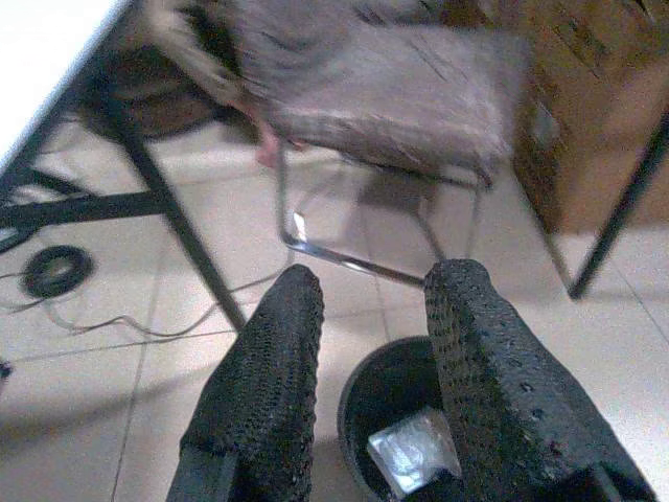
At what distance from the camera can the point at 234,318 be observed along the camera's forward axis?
77.7cm

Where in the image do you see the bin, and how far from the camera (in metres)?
(361, 382), 0.622 metres

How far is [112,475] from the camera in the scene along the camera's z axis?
2.603 feet

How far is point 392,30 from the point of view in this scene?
903mm

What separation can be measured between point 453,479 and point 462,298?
714 millimetres

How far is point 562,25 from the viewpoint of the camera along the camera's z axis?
872 mm

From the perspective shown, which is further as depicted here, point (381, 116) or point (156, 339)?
point (156, 339)

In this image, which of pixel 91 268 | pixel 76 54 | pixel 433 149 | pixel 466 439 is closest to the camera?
pixel 466 439

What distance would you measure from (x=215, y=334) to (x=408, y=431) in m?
0.468

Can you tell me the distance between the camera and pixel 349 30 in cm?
90.6

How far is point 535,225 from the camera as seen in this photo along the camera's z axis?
104.6 centimetres

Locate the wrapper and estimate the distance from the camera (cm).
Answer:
(413, 455), 68.6 cm

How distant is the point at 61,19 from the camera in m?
0.367

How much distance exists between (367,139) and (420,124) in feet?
0.299

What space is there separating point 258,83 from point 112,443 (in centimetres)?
73.1

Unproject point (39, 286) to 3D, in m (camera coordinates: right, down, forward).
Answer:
(-0.743, 0.087, 1.067)

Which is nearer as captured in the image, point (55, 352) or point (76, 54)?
point (76, 54)

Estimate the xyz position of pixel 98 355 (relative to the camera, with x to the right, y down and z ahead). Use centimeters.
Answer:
(-52.7, 23.0, 94.7)

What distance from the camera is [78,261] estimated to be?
1.103m
